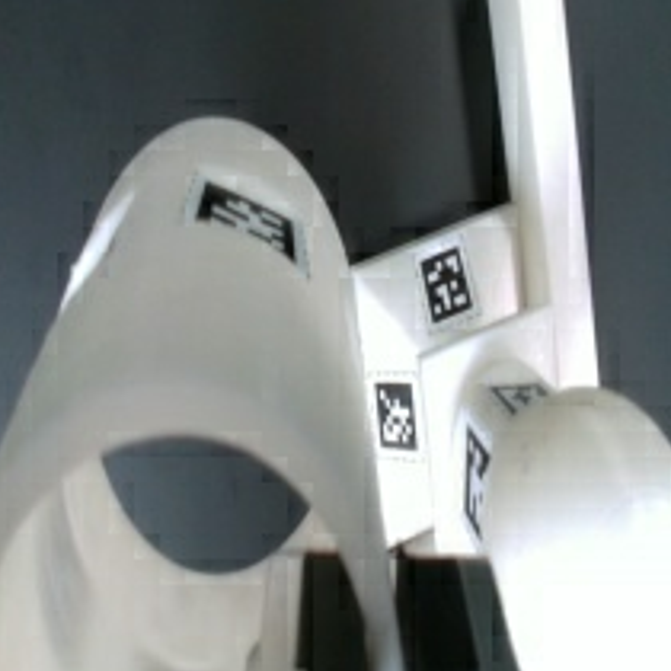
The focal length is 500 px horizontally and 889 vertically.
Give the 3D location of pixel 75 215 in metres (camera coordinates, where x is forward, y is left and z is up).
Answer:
(0.233, 0.119, 0.031)

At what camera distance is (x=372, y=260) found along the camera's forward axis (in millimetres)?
251

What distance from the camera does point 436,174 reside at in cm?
25.4

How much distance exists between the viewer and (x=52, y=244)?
0.764 feet

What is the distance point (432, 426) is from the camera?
203mm

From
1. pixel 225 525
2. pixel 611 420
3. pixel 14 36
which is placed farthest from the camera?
pixel 225 525

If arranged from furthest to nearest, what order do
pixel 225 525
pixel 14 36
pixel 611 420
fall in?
1. pixel 225 525
2. pixel 14 36
3. pixel 611 420

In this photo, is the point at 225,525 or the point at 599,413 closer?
the point at 599,413

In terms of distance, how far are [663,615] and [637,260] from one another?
18.5 centimetres

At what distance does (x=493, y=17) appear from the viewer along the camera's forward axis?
244mm

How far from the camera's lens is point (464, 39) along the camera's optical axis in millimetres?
247

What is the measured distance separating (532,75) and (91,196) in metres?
0.201

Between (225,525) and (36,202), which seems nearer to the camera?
(36,202)

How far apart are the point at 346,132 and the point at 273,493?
0.362 feet

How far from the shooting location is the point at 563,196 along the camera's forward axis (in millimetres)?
232

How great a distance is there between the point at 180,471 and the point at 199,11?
12.5 centimetres

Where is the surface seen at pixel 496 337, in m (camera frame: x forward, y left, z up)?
(0.202, -0.065, 0.000)

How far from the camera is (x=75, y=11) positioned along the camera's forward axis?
22.2cm

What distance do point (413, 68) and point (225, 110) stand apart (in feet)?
0.300

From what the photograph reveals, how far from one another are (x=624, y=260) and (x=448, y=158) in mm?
107

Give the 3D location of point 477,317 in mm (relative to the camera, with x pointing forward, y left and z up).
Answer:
(240, -68, 5)

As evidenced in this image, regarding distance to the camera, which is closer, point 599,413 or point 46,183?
point 599,413

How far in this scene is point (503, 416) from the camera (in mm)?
172
